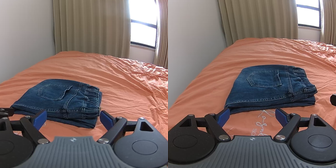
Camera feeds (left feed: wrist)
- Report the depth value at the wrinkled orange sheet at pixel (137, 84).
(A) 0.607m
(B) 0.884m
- (A)
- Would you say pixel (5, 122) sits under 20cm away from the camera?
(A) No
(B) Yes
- (B)
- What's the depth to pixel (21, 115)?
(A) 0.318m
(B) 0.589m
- (A)
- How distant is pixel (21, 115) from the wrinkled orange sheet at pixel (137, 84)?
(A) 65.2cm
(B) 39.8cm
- (A)
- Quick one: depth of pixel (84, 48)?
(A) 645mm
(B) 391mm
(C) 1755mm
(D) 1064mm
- (C)
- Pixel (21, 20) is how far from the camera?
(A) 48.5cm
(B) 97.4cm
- (B)
